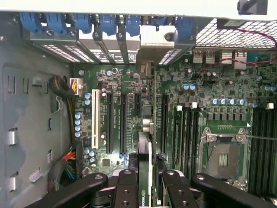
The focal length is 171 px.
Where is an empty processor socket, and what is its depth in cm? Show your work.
Pixel: (223, 157)
Edge pixels: (199, 151), (247, 153)
Size in the image = sqrt((247 - 199)^2 + (153 - 151)^2) = 48 px
True size ≈ 7.6 cm
Depth = focal length * true size / size in the image = 171 * 7.6 / 48 = 27.1 cm
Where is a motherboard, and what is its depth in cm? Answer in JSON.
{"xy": [204, 94], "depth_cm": 25.9}
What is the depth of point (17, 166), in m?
0.15
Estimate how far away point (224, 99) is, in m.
0.25
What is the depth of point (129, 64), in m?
0.25
